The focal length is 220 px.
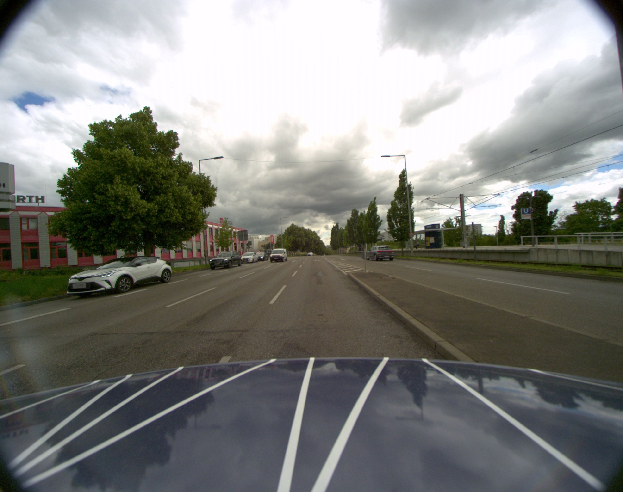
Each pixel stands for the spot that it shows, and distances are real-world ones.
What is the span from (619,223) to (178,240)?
5260 cm

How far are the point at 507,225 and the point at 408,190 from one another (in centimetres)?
5523

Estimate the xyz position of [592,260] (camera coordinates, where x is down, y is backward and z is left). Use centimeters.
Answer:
(73, -1320, -1689)

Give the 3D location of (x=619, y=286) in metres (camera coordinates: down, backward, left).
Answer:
(1.28, -7.31, -10.23)

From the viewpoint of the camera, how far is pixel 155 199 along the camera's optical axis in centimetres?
1453

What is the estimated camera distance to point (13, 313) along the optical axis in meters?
7.33

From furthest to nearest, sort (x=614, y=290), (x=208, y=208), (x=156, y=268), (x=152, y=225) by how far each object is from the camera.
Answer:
(x=208, y=208) > (x=152, y=225) > (x=156, y=268) > (x=614, y=290)

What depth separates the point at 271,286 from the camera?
31.7 feet

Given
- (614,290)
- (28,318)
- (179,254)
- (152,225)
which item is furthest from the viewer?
(179,254)

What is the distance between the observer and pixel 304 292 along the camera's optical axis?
829cm

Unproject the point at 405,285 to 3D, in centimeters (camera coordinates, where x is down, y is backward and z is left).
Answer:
(139, -813, -344)

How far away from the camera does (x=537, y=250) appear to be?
16229 mm

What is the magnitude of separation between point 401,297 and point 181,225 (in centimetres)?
1549

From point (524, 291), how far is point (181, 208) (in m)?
18.3

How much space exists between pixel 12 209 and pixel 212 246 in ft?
105

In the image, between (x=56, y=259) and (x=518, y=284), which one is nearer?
(x=518, y=284)

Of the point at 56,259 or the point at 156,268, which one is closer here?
the point at 156,268

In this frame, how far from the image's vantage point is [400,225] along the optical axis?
24.9 m

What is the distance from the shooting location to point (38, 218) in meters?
25.0

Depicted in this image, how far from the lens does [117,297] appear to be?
8888 mm

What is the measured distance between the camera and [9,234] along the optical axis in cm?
2408

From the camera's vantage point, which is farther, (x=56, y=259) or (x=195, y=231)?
(x=56, y=259)

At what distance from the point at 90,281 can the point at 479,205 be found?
33558mm
